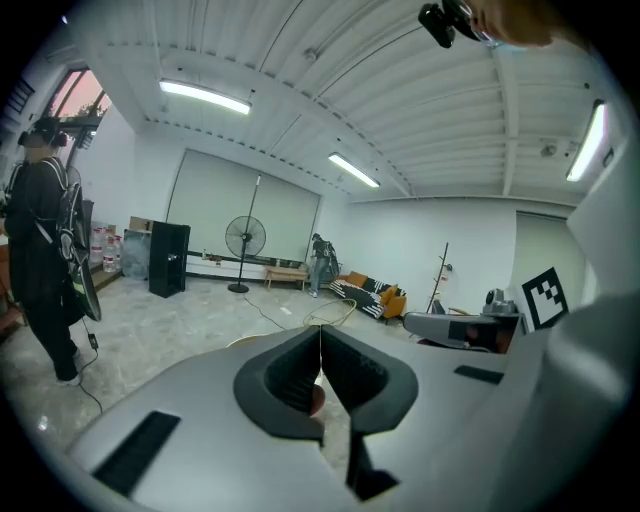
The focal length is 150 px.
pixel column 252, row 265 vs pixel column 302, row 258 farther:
pixel column 302, row 258
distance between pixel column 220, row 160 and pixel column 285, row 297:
3.37 m
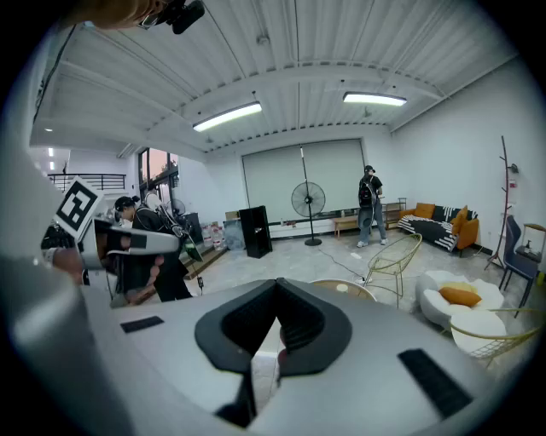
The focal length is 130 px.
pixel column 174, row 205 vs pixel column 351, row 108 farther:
pixel column 174, row 205
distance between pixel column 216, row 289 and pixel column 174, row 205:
4.20 m
